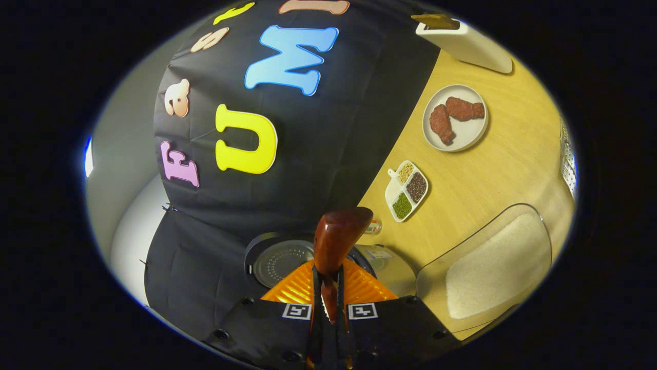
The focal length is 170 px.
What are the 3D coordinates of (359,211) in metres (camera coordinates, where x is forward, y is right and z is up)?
(0.092, 0.017, -0.015)

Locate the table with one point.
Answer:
[493,169]

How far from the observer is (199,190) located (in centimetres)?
74.4

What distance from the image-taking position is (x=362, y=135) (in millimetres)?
568

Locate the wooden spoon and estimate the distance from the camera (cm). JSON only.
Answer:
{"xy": [339, 236], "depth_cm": 8.6}

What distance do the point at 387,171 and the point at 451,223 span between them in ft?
1.20

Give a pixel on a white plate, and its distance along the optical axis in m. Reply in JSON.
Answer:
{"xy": [456, 119], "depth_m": 0.282}

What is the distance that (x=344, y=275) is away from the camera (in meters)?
0.10

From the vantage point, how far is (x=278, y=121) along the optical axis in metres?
0.54

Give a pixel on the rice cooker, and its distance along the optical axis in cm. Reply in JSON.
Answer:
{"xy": [287, 260], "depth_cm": 36.8}

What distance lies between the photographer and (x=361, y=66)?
398 millimetres

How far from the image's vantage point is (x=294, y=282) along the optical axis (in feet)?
0.30

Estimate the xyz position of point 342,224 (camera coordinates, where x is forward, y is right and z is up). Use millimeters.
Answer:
(85, 7, -22)

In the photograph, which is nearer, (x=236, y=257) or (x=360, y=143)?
(x=360, y=143)

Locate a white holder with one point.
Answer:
[464,44]

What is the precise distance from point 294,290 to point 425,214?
1.304 feet

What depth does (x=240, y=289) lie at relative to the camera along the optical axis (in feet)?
2.50

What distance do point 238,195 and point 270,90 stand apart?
58.2 centimetres

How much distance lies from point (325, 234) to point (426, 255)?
1.208 ft

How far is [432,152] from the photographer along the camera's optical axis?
37.8cm

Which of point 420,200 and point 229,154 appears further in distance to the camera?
point 229,154

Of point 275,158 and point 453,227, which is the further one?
point 275,158
